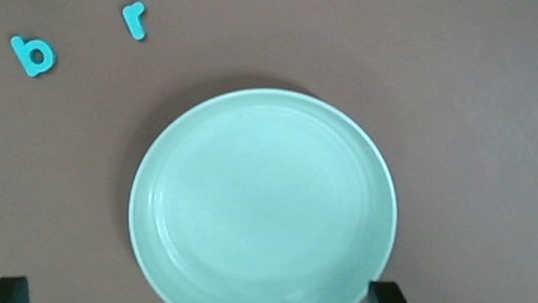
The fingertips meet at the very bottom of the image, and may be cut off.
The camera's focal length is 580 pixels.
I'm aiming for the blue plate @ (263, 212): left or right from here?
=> Right.
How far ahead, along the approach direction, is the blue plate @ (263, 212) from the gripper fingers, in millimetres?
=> Around 280 millimetres to go.
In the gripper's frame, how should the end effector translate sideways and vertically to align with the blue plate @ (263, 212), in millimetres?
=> Move 30 millimetres right and 73 millimetres down.
